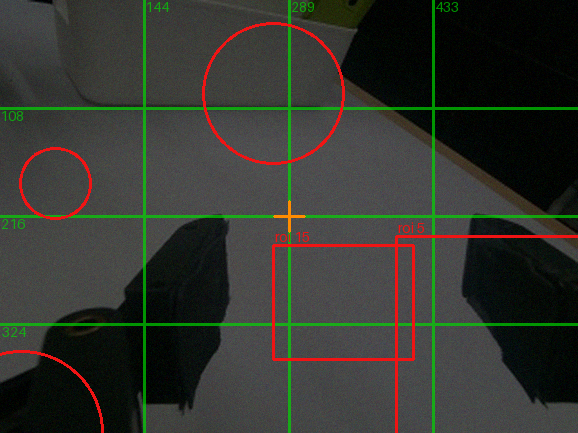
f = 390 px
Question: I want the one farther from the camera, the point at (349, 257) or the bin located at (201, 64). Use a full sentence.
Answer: Of the point at (349, 257) and the bin located at (201, 64), the camera is farther from the bin located at (201, 64).

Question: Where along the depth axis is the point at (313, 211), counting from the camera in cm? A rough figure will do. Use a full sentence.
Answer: The distance from the camera to the point at (313, 211) is 30 cm.

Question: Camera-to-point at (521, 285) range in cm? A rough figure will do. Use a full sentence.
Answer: From the viewpoint of this photo, the point at (521, 285) is 8 cm away.

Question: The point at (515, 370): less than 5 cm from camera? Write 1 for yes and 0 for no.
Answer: 0

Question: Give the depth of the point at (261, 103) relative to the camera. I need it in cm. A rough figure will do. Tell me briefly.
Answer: The point at (261, 103) sits 41 cm from the camera.

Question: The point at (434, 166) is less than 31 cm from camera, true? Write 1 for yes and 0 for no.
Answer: 0

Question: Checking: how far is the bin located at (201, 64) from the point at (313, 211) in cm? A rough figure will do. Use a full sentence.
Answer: The distance of the bin located at (201, 64) from the point at (313, 211) is about 17 cm.

